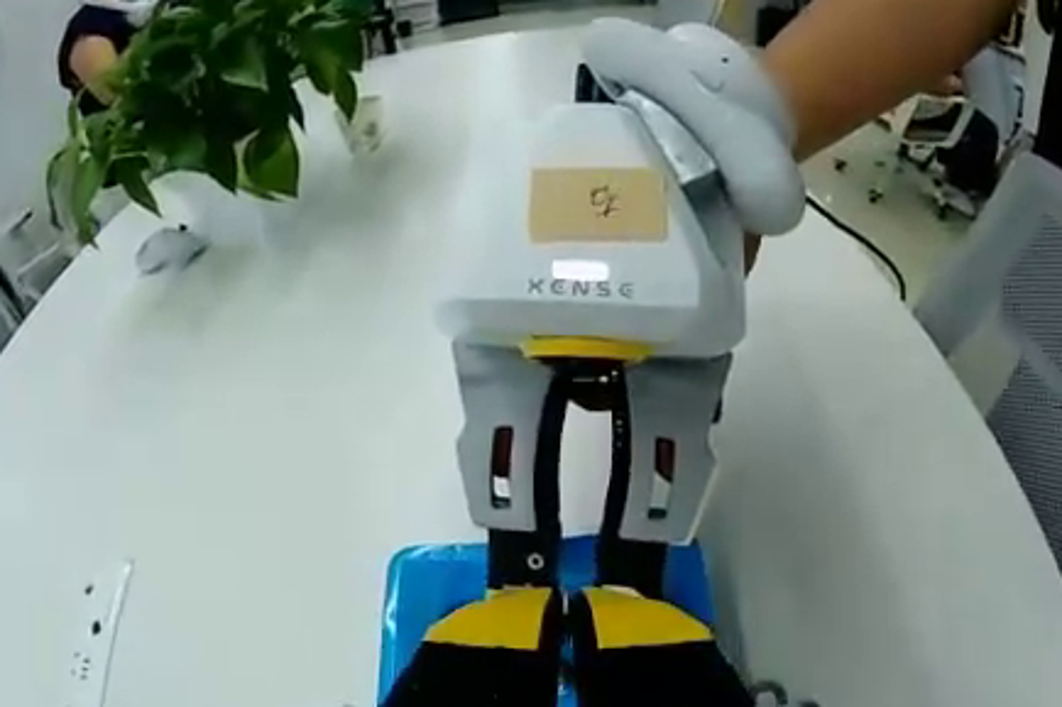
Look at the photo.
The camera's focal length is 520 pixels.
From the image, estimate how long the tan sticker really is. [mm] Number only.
24
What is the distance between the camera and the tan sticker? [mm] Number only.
90
